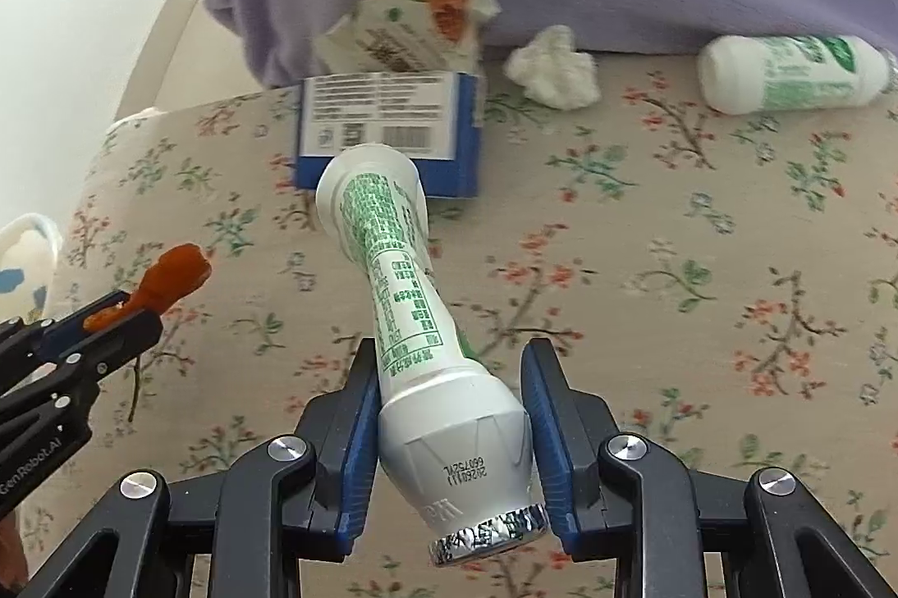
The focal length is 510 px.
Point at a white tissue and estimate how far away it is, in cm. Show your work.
Location: (556, 75)
Opposite edges: (530, 41), (580, 106)
Apparent size = sqrt((580 - 530)^2 + (106 - 41)^2) = 82 px
Physical size: about 4.1 cm
Depth = focal length * physical size / apparent size = 510 * 4.1 / 82 = 25.5 cm
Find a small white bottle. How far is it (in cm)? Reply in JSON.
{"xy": [748, 75], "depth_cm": 19.7}
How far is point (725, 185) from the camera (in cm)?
21.3
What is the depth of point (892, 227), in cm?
17.9
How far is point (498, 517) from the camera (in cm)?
8.1
